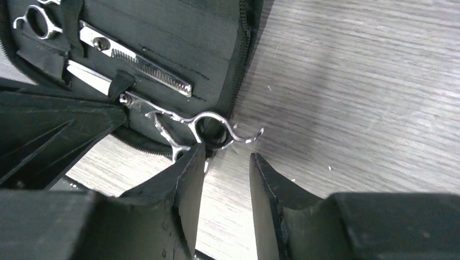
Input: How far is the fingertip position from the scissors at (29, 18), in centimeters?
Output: 18.4 centimeters
